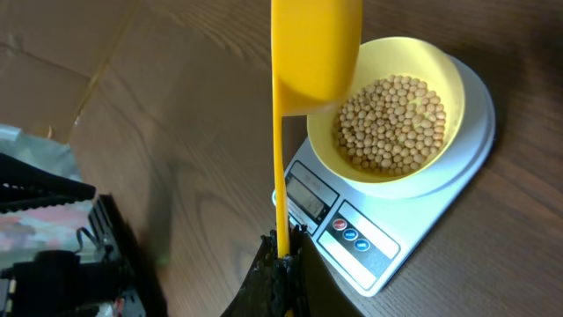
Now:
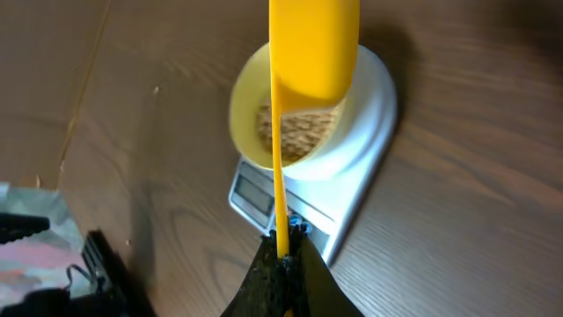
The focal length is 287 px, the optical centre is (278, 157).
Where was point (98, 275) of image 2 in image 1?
[105, 242]
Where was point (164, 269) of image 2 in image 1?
[181, 251]
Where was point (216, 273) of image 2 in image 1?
[242, 268]
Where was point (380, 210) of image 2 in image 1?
[450, 243]
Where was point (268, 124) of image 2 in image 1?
[344, 128]
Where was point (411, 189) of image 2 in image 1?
[492, 229]
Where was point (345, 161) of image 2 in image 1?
[428, 186]
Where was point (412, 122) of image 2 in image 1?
[507, 158]
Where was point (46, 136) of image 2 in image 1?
[66, 87]
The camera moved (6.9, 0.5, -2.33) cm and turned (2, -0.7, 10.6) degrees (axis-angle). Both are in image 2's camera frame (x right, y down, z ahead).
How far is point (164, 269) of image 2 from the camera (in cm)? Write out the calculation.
Match in image 1: (181, 251)
Lens distortion: small
Without the rotation = (181, 251) rotated by (-2, 0.7, -10.6) degrees = (204, 278)
Parallax in x = 204 - 164 = 40 px
Pixels from centre = 204 - 278 = -74 px
Depth = (focal length · move right - pixels from centre · move ahead) / parallax = (287 · 6.9 - (-74) · (-2.33)) / 40 = (1980.3 - 172.42) / 40 = 1807.88 / 40 = 45.2 cm
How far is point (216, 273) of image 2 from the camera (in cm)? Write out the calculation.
Match in image 1: (242, 268)
Lens distortion: small
Without the rotation = (242, 268) rotated by (-2, 0.7, -10.6) degrees = (267, 284)
Parallax in x = 267 - 216 = 51 px
Pixels from centre = 267 - 278 = -11 px
Depth = (focal length · move right - pixels from centre · move ahead) / parallax = (287 · 6.9 - (-11) · (-2.33)) / 51 = (1980.3 - 25.63) / 51 = 1954.67 / 51 = 38.3 cm
